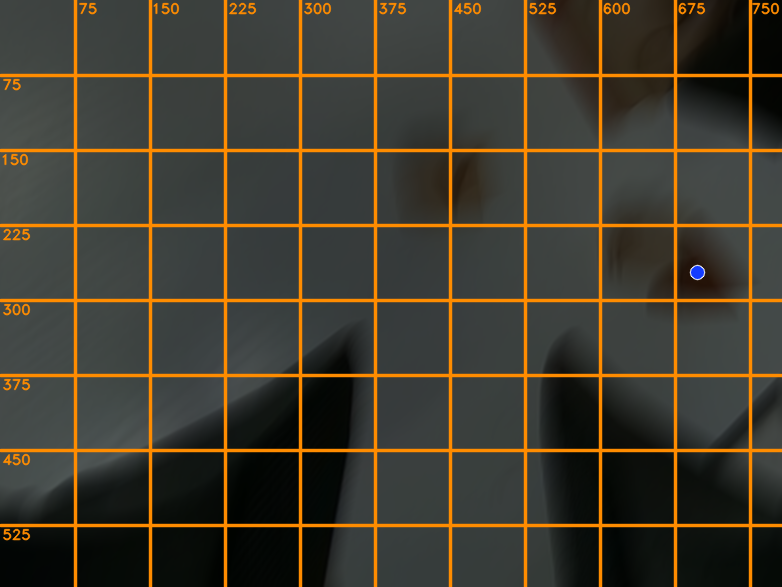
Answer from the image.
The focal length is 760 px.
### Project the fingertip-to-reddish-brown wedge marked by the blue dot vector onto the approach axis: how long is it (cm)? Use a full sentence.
Along the tool axis, the reddish-brown wedge marked by the blue dot sits beyond the tool tip by 17.0 cm.

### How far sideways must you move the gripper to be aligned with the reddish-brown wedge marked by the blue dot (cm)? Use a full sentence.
Centering the tool tip on the reddish-brown wedge marked by the blue dot calls for a sideways translation of 11.9 cm right.

